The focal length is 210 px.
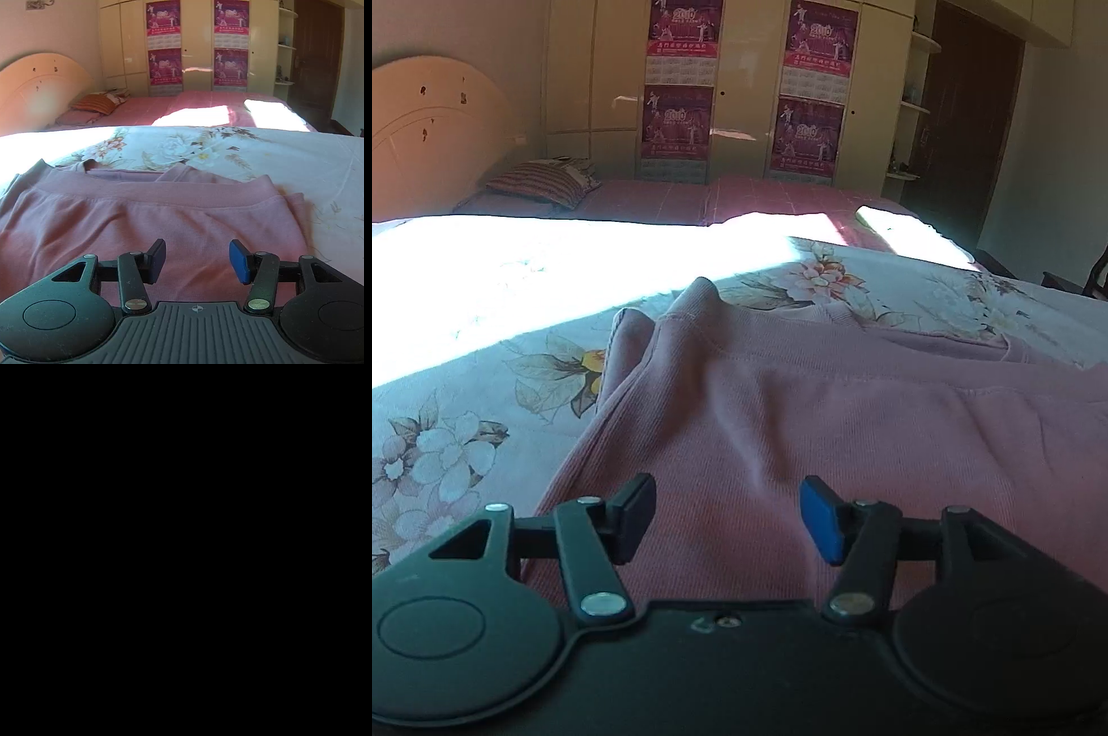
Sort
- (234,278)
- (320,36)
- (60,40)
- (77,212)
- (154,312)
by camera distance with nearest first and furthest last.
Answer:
1. (154,312)
2. (234,278)
3. (77,212)
4. (60,40)
5. (320,36)

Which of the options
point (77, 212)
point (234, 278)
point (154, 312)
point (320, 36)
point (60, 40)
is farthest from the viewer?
point (320, 36)

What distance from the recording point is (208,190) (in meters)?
0.276

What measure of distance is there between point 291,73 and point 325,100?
0.724m

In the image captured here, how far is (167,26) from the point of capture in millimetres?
1882

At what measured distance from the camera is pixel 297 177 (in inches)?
11.56

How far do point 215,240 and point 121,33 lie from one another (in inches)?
103.44

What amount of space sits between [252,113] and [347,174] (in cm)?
106.5

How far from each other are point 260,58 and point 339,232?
2.439 metres

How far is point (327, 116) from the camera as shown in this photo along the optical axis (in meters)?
2.612

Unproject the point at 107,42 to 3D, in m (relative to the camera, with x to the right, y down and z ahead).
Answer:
(-0.935, -1.688, 2.002)

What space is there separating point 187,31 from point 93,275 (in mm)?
2522

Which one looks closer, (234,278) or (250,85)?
(234,278)

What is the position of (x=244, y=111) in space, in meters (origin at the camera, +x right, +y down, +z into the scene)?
(0.409, -0.483, 1.310)

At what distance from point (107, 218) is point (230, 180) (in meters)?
0.175

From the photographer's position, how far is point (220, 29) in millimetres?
1846

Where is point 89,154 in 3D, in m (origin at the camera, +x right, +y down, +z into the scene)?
(-0.193, -0.059, 0.406)

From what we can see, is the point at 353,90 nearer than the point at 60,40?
No

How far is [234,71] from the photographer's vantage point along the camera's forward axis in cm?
213.6

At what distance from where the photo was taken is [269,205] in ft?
0.770

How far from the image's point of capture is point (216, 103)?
4.864ft

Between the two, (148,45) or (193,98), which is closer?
(193,98)

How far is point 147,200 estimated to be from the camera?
0.882ft
